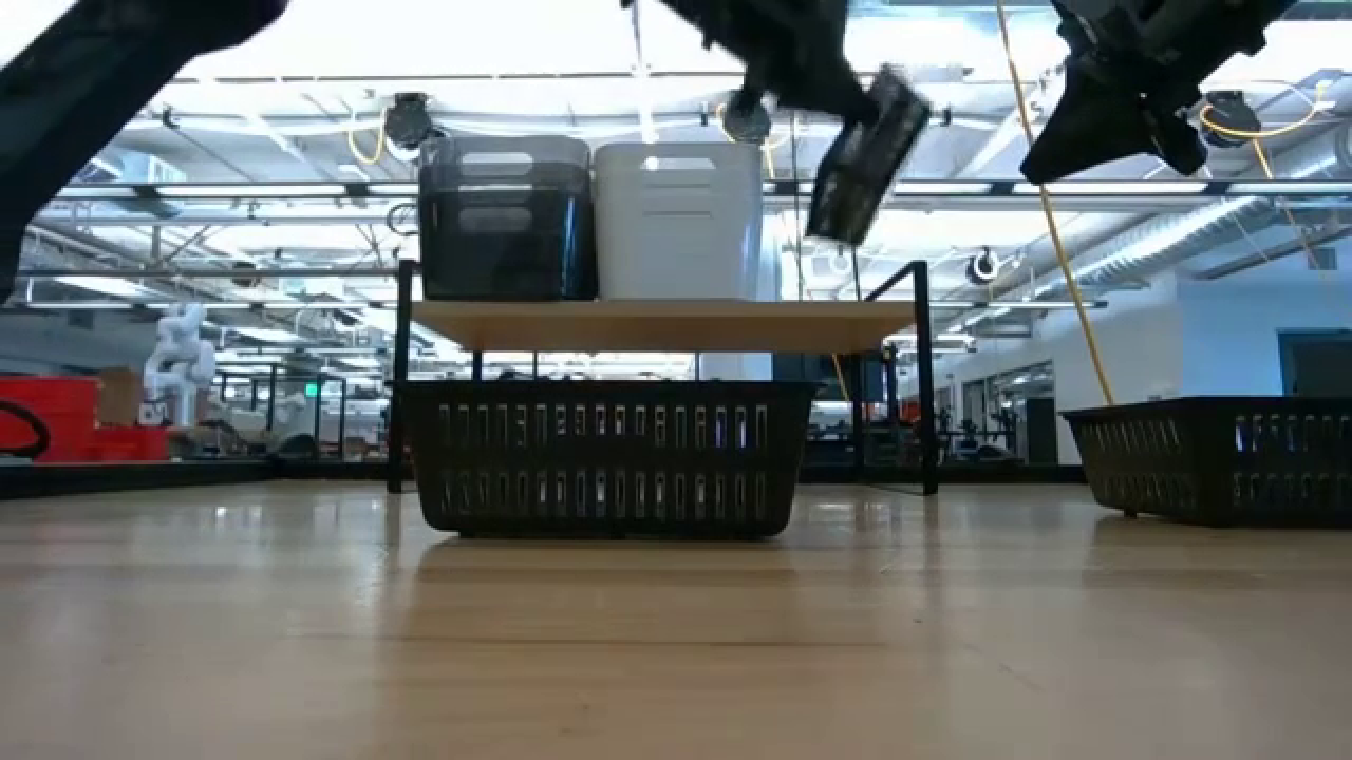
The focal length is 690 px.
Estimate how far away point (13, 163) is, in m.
0.379
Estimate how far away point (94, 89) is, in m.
0.394
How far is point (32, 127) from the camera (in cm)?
38.2
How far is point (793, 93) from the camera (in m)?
0.534
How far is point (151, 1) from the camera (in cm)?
40.1
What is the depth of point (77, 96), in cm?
38.9
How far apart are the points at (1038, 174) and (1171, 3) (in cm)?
12.3
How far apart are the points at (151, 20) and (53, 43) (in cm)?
5.1
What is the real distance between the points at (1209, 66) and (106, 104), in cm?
68.4
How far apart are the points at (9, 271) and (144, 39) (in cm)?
15.6
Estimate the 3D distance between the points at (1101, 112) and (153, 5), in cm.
59.1
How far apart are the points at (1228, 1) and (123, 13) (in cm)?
65.7
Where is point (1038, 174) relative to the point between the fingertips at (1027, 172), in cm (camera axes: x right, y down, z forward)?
0.7, 0.2, -0.2
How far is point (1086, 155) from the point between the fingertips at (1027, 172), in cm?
3.8
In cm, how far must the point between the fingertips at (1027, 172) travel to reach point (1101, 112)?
6.1
